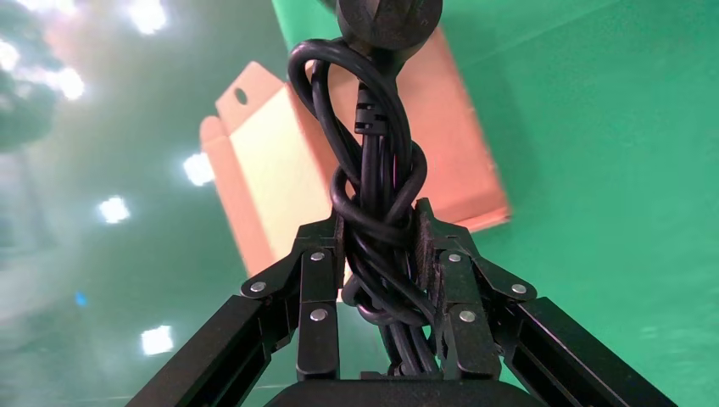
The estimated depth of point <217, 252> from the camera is 58.4 cm.
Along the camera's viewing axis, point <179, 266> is 62.3 cm out.
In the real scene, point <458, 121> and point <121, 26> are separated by 54.7 cm, point to point.
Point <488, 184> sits 40.8 cm from the camera.
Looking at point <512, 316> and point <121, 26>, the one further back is point <121, 26>.
